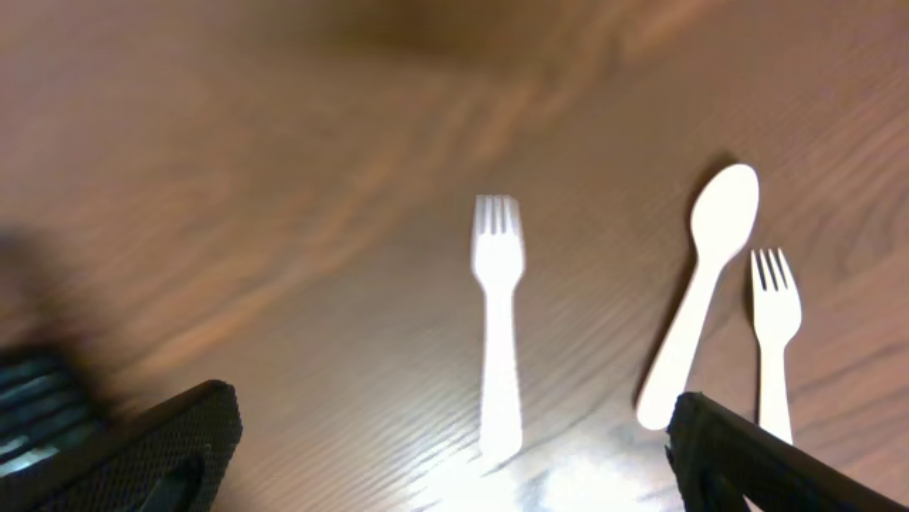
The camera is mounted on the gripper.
Looking at the fingertips, which is closer: the fork at column 497, row 236 or the white spoon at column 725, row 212?
The fork.
